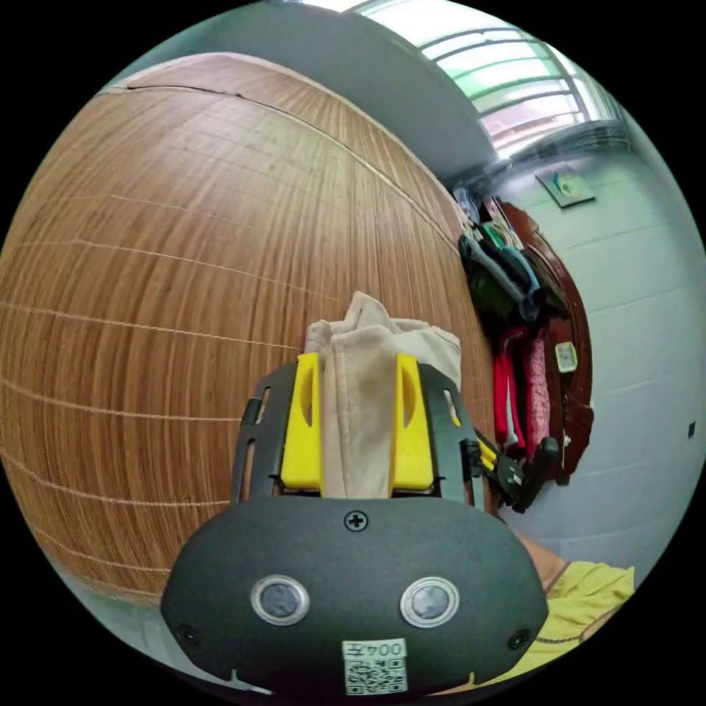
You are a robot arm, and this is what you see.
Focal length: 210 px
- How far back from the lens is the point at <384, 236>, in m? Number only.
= 0.428
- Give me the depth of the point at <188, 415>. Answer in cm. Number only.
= 14.3
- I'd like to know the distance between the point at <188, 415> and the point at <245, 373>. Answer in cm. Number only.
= 6.8
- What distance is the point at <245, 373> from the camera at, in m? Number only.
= 0.186
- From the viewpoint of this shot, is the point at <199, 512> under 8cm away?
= No
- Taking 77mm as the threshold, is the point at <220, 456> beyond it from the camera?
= Yes
